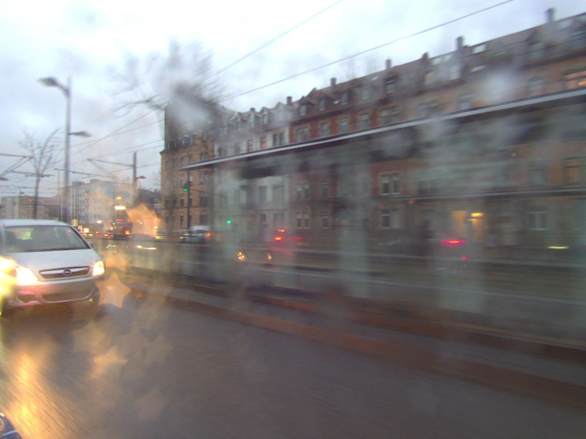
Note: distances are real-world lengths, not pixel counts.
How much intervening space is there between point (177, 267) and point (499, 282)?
6044 mm

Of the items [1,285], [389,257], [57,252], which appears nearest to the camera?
[1,285]

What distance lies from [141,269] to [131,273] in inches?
14.4

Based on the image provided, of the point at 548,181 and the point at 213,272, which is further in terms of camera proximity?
the point at 213,272

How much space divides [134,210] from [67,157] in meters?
20.9

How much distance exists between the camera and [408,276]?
1134 cm

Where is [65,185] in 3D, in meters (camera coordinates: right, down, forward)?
(-8.08, -1.17, 12.60)

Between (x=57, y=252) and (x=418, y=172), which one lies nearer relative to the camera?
(x=57, y=252)

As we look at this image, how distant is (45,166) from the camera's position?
54.8 ft

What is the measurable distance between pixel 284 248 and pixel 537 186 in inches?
138

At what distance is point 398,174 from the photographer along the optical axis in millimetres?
38862

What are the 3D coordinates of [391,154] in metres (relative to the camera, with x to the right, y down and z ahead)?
(1.73, -1.13, 6.61)

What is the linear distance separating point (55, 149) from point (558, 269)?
20007 millimetres

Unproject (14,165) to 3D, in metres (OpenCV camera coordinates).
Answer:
(-22.30, -4.20, 28.25)

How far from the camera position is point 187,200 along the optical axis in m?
61.3

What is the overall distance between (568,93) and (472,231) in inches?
517

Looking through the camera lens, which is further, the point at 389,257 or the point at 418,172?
the point at 418,172

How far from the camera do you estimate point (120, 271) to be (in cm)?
938

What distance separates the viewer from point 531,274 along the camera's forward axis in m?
3.98

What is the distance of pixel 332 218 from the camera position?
143 ft

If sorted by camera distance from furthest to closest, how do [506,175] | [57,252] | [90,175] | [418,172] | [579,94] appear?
[418,172]
[506,175]
[90,175]
[57,252]
[579,94]

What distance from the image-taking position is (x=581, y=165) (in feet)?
12.4

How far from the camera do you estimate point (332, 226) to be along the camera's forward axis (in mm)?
43537
